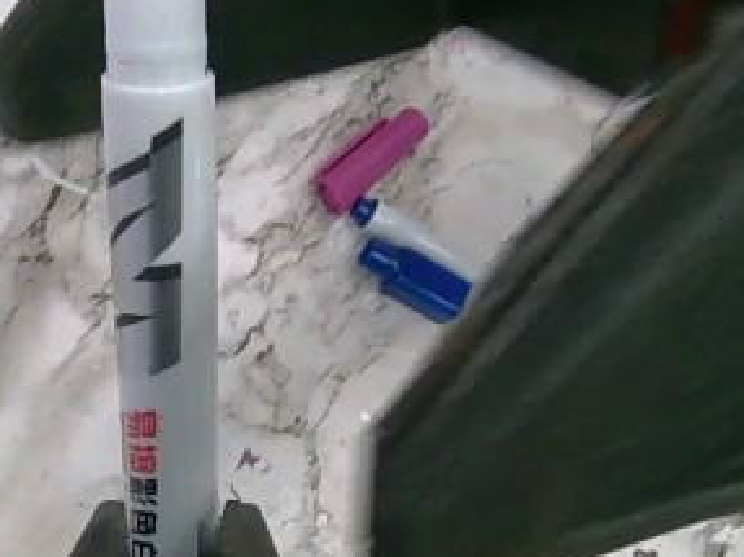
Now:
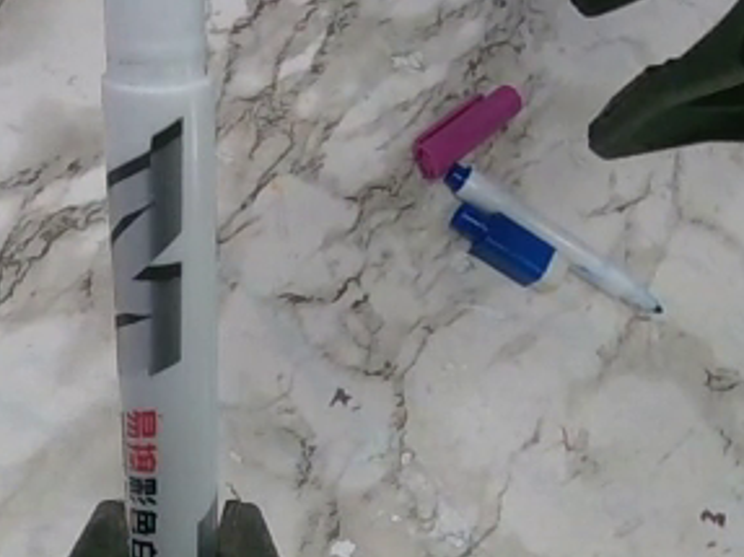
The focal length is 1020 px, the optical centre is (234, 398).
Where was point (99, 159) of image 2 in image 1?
out of view
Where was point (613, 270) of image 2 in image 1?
hidden
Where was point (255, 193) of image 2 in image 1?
hidden
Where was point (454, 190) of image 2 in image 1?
[361, 224]
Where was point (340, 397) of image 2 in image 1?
[248, 459]
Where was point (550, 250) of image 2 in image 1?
[466, 285]
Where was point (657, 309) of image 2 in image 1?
hidden
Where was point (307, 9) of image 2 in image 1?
hidden
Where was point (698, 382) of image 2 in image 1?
hidden
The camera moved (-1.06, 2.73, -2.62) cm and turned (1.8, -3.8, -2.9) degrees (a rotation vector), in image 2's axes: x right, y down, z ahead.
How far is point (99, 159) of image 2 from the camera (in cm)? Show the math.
Same point in image 1: out of view, so can't triangulate
Depth by eye ≈ 30.6 cm
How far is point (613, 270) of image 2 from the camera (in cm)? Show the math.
Same point in image 1: hidden, so can't triangulate
Depth by eye ≈ 33.3 cm
